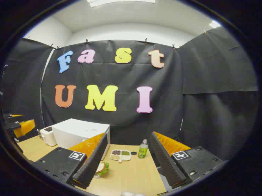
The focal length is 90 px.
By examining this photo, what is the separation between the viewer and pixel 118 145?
0.751 metres

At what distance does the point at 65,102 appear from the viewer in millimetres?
825

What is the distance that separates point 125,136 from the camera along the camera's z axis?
859 mm

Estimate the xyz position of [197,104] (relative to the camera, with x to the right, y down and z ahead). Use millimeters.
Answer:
(637, 65, 652)

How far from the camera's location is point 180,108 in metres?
0.866

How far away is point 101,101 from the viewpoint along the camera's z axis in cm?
87.8

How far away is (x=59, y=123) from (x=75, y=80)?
1.916 feet

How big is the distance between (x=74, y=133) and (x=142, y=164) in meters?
0.549

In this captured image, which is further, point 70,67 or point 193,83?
point 70,67

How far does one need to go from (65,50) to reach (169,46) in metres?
1.527

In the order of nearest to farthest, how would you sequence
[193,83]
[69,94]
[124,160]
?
[124,160], [193,83], [69,94]

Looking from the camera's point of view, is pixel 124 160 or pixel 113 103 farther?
pixel 113 103

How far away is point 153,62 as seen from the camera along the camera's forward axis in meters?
0.932

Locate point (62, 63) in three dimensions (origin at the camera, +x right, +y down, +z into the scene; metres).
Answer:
(-0.911, -0.544, 0.834)

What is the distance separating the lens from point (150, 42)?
3.124ft

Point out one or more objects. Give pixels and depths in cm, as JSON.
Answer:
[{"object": "bottle", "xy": [143, 149], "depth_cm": 52.2}]

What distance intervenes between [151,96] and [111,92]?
427 millimetres

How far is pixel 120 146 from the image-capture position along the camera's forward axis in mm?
749
